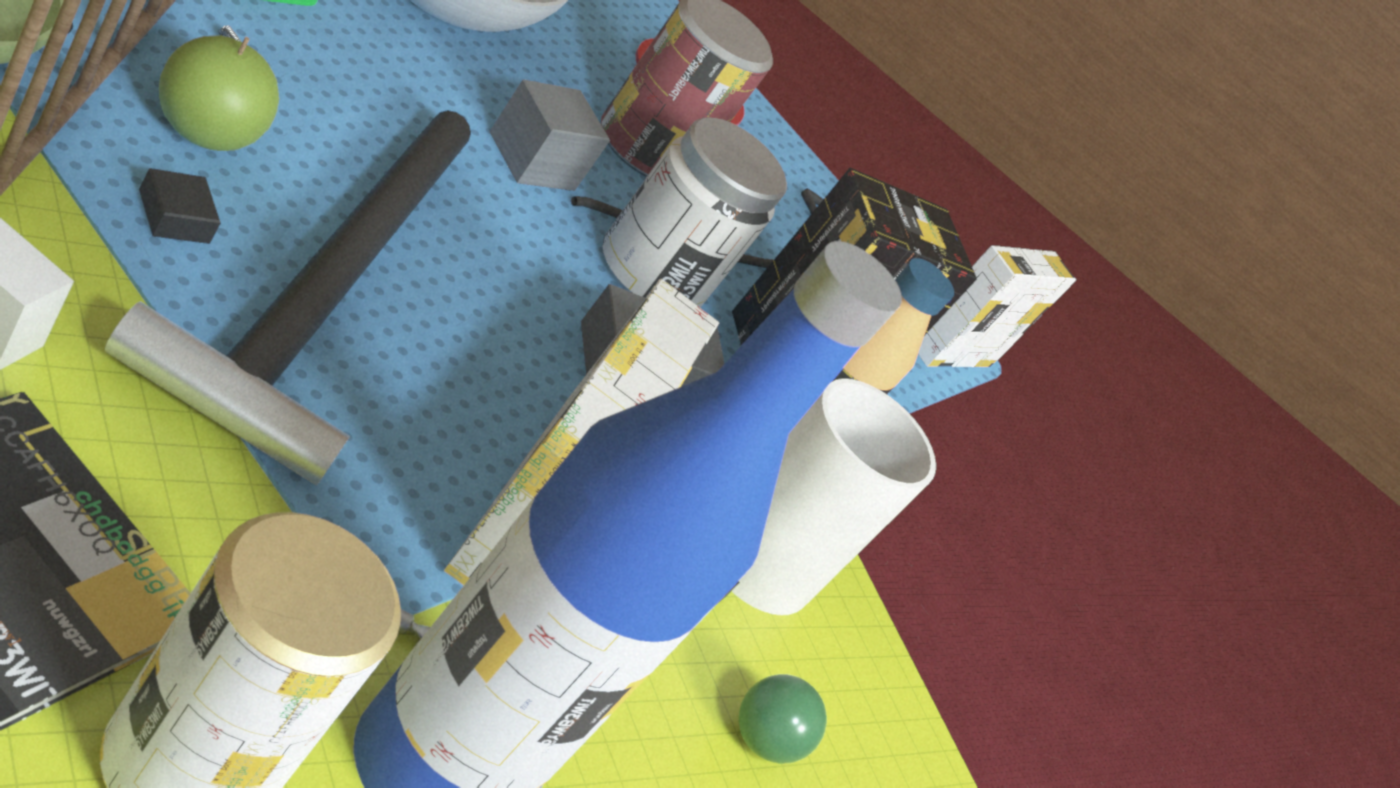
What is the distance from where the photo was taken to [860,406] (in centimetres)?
85.1

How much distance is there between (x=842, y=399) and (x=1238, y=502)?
88.88 inches

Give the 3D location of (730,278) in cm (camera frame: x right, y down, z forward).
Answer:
(2.0, -7.7, 106.1)

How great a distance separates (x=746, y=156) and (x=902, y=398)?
223mm

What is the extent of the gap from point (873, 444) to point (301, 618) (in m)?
0.409

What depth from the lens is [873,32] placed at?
10.845 feet

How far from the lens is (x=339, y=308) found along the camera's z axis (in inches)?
32.36

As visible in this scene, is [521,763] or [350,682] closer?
[350,682]

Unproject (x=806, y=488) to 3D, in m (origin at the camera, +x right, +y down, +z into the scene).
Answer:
(0.054, 0.048, 0.808)

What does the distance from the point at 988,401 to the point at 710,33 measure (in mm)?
1681

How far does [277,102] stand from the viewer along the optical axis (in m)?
0.841

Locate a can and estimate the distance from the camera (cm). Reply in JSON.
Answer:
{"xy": [255, 660], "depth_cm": 51.2}

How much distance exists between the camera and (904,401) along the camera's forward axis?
108.2 centimetres

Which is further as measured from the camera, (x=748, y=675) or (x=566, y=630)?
(x=748, y=675)

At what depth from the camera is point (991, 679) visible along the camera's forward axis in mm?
2113

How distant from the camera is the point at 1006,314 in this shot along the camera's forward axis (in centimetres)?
112.4

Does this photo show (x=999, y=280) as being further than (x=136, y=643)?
Yes

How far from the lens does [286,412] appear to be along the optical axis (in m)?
0.714
